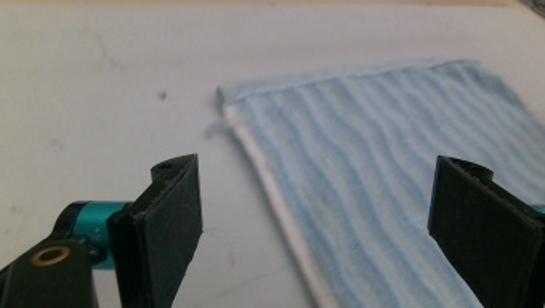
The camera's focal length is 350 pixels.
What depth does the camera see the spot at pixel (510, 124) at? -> 27.9cm.
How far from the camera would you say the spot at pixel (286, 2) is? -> 30.9cm.
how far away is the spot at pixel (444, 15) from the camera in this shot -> 38.9cm.
